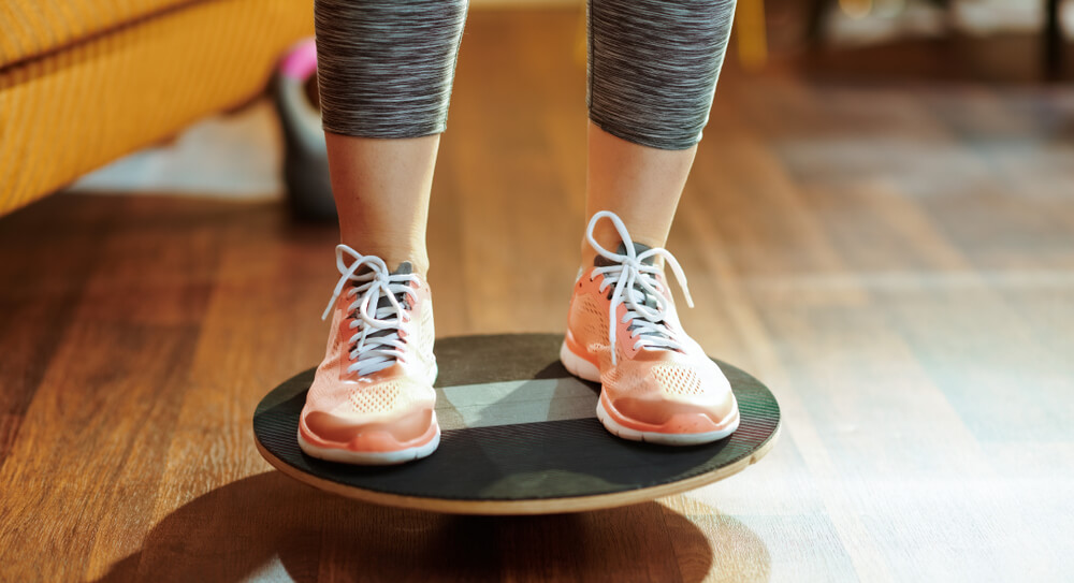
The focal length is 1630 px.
viewer distance to the cropped legging hem @ <648, 137> - 1.22 m
measured depth of the white shoe sole @ <628, 433> - 1.18 m
less depth (the white shoelace @ <629, 291> vs the surface at <970, 388>) - the white shoelace @ <629, 291>
the pink sneaker @ <643, 350> depth (from camera) - 1.21 m
the wooden balance board @ <520, 437> range from camera - 1.19 m
